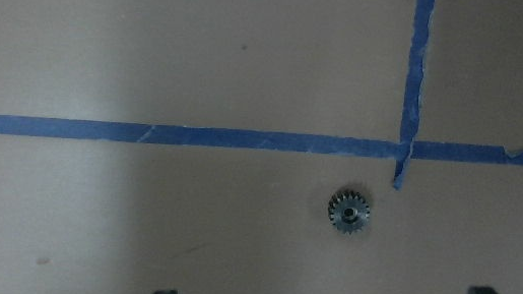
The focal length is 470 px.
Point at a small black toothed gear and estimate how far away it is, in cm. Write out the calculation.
Pixel: (348, 211)
Edges: (348, 190), (348, 233)
Apparent size = 233 − 190 = 43 px
True size ≈ 2.3 cm
Depth = focal length × true size / apparent size = 470 × 2.3 / 43 = 25.1 cm
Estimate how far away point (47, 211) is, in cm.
25.2
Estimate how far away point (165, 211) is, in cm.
25.5
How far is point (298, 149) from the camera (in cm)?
25.4
